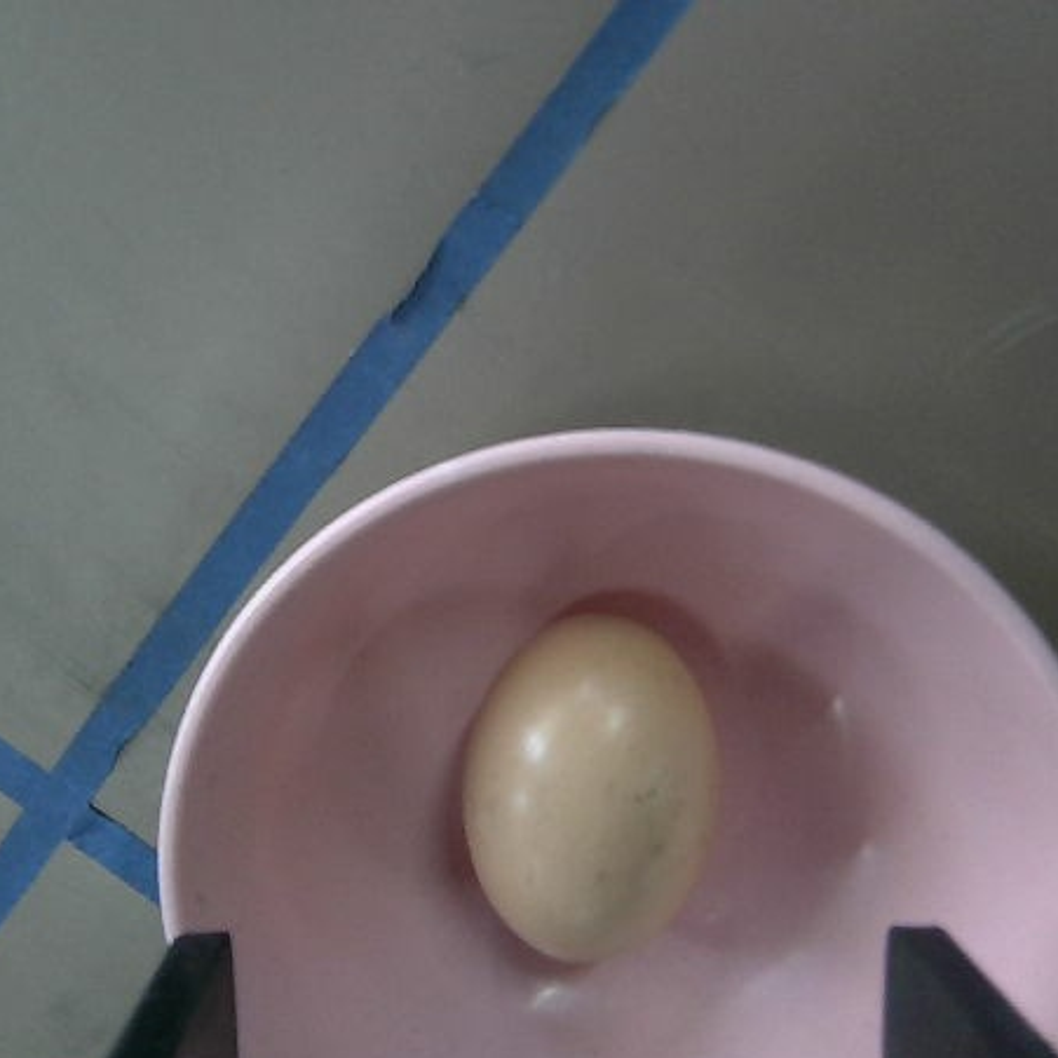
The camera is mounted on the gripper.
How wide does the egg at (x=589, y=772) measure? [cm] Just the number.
4.5
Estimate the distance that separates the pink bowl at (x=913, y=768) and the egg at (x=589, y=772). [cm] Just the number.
5.2
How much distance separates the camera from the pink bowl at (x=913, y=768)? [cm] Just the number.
17.6
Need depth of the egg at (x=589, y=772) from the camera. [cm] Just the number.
18.5
